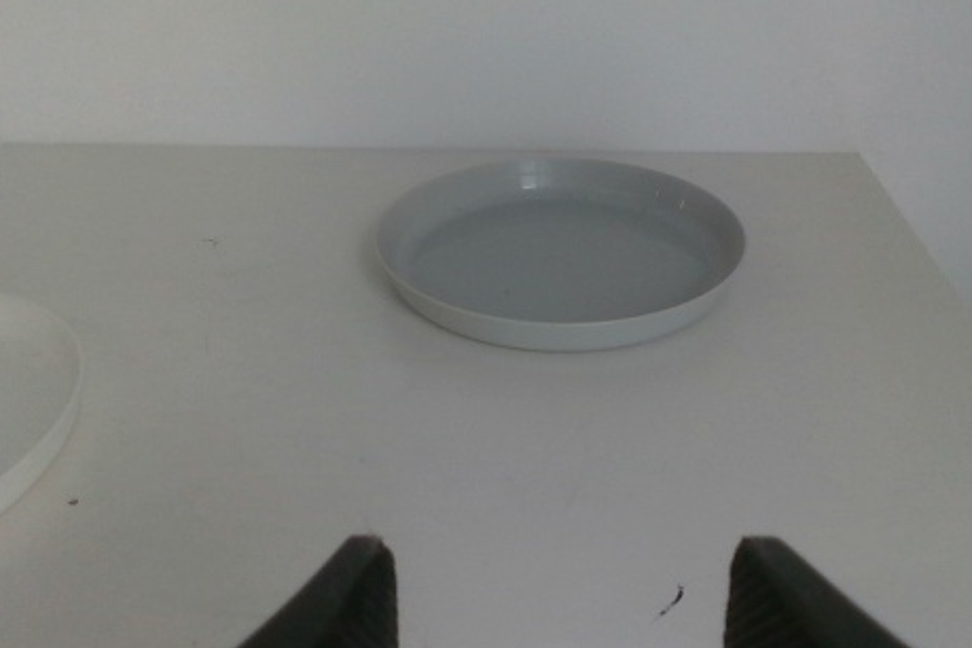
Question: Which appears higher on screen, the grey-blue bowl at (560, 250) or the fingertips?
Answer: In the picture, the grey-blue bowl at (560, 250) appears higher than the fingertips.

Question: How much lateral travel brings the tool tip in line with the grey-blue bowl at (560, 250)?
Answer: Close to 0.018 m right.

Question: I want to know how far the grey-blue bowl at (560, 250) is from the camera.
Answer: Looks like 0.511 m.

